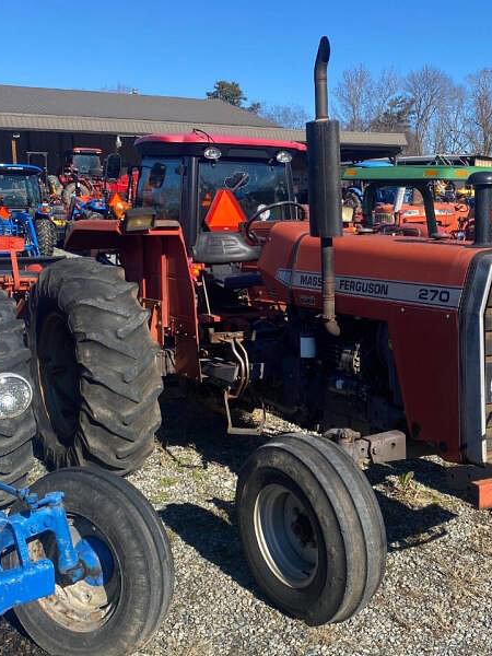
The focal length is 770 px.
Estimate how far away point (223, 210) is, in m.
5.129
